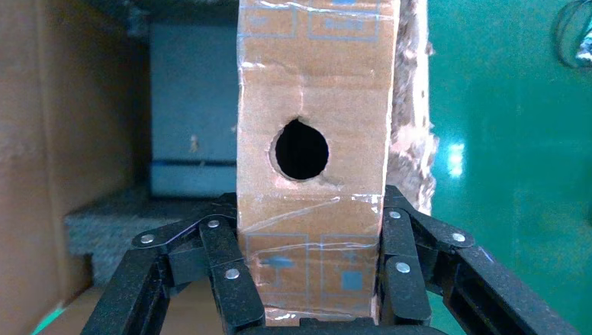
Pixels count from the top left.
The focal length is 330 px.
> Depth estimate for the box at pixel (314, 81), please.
~0.10 m.
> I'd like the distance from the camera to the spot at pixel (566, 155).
~0.42 m.
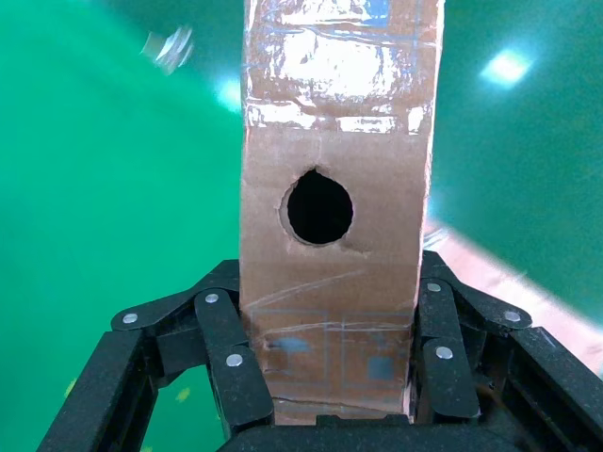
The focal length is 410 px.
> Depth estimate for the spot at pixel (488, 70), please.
~0.50 m.
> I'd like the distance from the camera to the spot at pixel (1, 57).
~0.60 m.
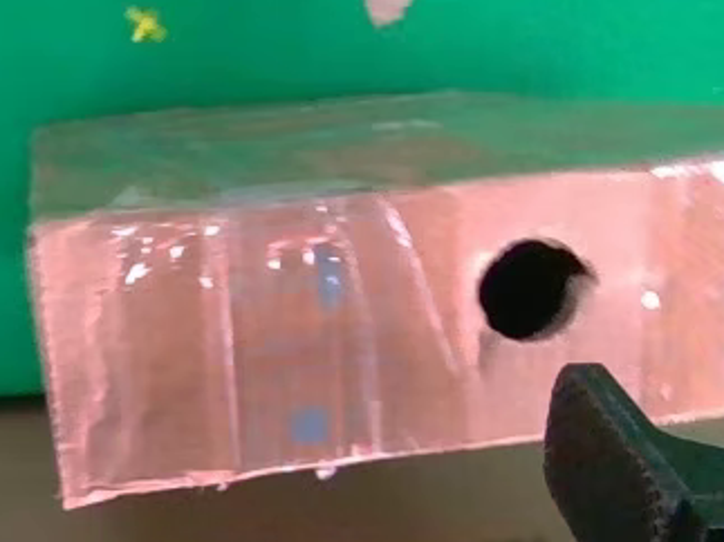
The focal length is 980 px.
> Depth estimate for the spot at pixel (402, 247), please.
~0.18 m.
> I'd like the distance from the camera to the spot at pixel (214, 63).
~0.38 m.
